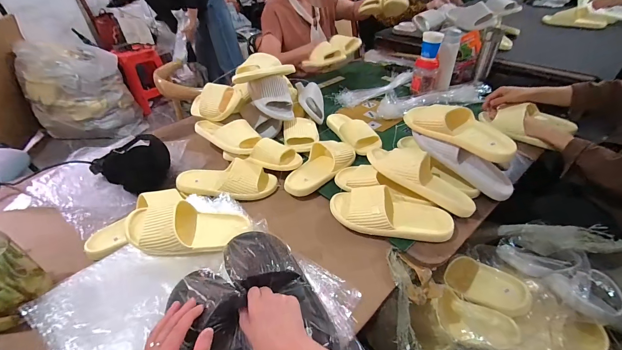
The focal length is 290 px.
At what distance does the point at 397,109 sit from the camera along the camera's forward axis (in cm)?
98.1

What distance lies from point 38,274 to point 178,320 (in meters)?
0.33

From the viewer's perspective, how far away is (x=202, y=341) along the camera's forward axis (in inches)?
14.89

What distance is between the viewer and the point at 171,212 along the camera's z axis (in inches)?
22.12

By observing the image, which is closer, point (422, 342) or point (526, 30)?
point (422, 342)

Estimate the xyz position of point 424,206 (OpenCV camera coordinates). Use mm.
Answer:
(248, 69, 623)

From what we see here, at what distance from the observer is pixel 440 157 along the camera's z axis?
0.70 m

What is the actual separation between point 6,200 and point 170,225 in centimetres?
56.7

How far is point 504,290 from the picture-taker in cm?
60.6

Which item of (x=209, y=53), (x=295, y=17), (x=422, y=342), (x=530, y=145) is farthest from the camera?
(x=209, y=53)

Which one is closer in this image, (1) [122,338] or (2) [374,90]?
(1) [122,338]

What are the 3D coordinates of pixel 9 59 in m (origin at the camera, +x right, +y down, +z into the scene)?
(-1.993, -0.766, 1.932)

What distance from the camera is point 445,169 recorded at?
0.74 meters

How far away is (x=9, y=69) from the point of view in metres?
1.96

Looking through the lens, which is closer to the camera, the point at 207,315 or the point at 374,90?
the point at 207,315

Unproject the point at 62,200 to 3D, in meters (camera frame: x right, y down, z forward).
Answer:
(-0.632, 0.065, 0.741)

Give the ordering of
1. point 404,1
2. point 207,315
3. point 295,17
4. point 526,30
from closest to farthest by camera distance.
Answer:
point 207,315
point 404,1
point 295,17
point 526,30

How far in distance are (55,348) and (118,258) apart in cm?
15.7

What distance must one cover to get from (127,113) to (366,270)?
244.2 cm

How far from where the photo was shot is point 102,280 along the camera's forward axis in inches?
20.33

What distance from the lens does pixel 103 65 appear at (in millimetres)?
2051

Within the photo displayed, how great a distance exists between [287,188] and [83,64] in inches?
83.26

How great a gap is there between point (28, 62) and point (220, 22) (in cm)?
125.9
